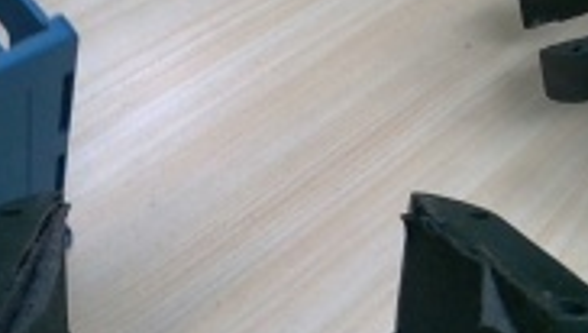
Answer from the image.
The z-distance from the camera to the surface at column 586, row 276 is 11.0in.
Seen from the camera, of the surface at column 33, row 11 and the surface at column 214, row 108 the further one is the surface at column 214, row 108.
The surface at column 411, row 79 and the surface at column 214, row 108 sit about 3.5in from each other.
